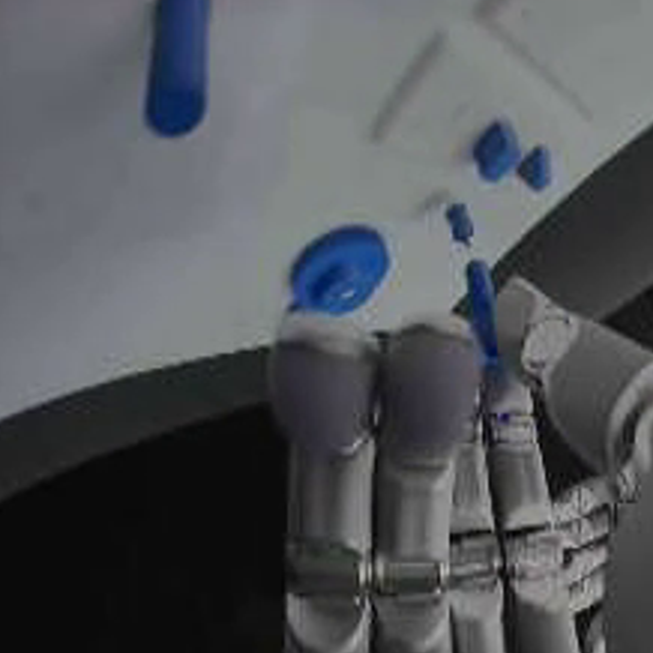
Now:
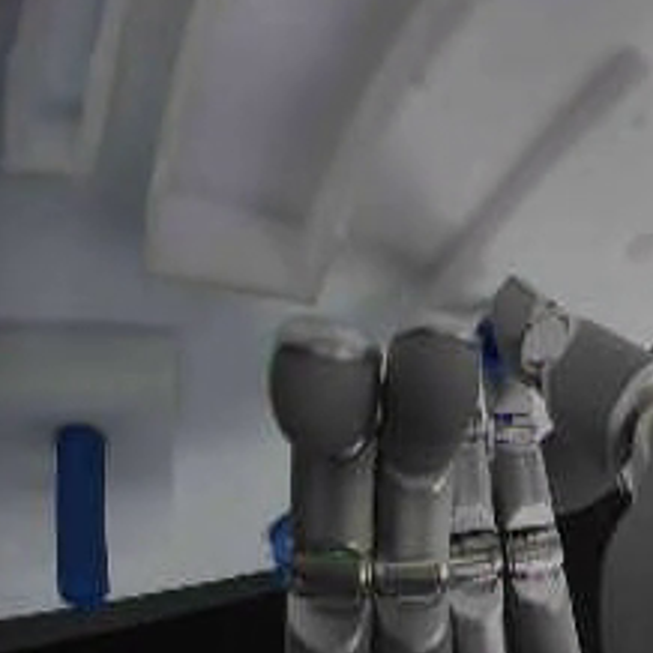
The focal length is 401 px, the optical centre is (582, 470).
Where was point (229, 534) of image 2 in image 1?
[249, 267]
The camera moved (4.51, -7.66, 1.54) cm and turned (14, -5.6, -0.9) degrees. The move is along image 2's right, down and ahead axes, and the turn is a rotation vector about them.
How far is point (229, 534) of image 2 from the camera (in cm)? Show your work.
Match in image 1: (249, 267)
Lens distortion: too large to triangulate
Depth ≈ 17.8 cm
